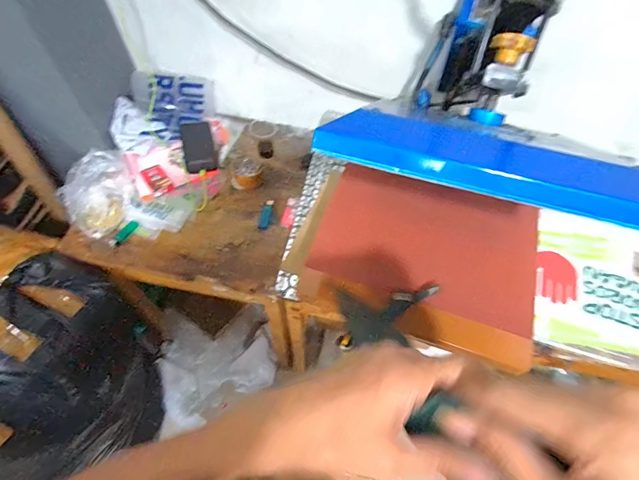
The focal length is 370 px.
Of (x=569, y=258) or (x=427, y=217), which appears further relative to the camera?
(x=569, y=258)

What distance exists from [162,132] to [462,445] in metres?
1.070

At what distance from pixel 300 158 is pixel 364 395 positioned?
2.972ft

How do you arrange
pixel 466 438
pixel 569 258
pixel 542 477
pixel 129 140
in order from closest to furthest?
pixel 542 477 → pixel 466 438 → pixel 569 258 → pixel 129 140

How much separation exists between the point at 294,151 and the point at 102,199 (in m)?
0.497

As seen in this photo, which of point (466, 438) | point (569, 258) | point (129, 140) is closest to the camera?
point (466, 438)

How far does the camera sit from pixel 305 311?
851 millimetres

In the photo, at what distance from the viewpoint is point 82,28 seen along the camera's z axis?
3.798 feet

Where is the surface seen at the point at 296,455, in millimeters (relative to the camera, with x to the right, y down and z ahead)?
(-12, 117, 202)

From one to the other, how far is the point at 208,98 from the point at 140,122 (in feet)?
0.677

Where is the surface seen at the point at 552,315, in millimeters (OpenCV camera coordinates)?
(466, 152, 744)

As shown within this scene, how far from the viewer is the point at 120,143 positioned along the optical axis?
3.415ft

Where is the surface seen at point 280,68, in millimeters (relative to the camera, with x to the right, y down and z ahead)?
(-106, -461, 998)

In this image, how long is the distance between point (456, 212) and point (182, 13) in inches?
33.33

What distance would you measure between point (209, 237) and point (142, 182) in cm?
25.8

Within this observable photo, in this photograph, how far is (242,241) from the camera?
87.2 cm

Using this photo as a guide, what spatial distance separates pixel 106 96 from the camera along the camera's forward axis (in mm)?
1370

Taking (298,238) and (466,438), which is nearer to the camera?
(466,438)

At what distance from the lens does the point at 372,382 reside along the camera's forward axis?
0.200 m

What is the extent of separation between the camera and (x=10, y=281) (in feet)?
2.517

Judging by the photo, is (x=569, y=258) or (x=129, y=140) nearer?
(x=569, y=258)

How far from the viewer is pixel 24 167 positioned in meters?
1.237

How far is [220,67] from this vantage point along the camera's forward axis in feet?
3.415
